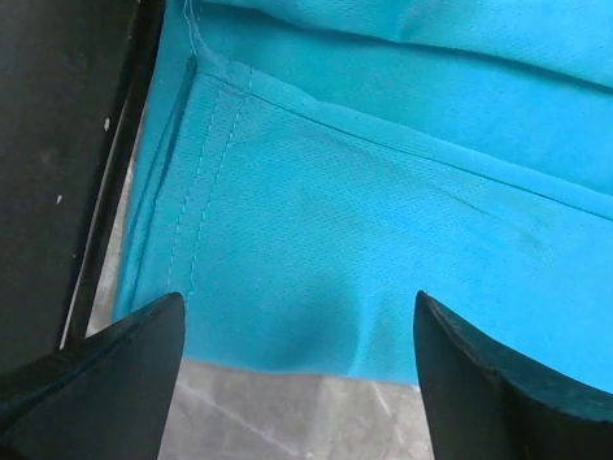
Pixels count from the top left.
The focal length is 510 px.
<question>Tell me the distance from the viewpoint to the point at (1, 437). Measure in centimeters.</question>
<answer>6.4 cm from the camera.</answer>
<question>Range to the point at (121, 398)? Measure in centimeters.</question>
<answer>The depth is 10.1 cm.</answer>
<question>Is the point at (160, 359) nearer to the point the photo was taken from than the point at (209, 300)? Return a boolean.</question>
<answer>True</answer>
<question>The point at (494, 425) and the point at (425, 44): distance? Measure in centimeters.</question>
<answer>12.4 cm</answer>
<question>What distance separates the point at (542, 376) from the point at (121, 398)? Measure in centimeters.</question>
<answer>roughly 7.9 cm</answer>
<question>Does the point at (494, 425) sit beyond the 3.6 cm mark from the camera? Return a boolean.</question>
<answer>True</answer>
